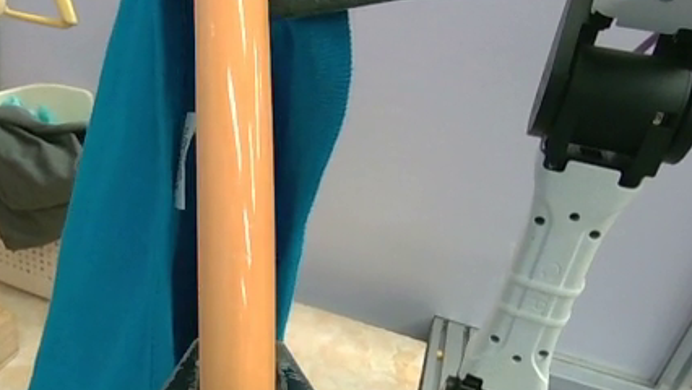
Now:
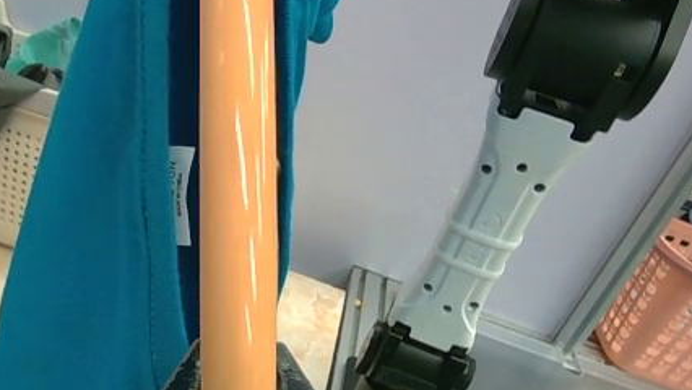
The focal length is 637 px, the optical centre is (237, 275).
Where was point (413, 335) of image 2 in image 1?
[485, 387]
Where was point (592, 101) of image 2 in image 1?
[635, 149]
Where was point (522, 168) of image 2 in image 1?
[574, 217]
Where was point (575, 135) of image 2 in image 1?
[623, 182]
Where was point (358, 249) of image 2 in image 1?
[439, 300]
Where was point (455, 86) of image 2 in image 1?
[521, 135]
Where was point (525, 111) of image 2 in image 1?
[570, 163]
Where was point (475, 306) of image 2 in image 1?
[544, 354]
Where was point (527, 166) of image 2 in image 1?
[579, 215]
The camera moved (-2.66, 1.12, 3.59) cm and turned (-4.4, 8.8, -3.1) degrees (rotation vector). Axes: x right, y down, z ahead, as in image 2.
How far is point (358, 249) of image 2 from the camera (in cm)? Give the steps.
Same point in image 1: (439, 300)
Lens distortion: small
With the camera's turn undone = (439, 300) rotated by (4.4, -8.8, 3.1) degrees = (335, 259)
Disparity in x = 335 - 358 = -23 px
Pixels from centre = 335 - 237 = 98 px
Depth = (focal length * move right - pixels from centre * move ahead) / disparity = (637 * (-2.66) - 98 * 3.59) / (-23) = (-1694.42 - 351.82) / (-23) = -2046.24 / (-23) = 89.0 cm
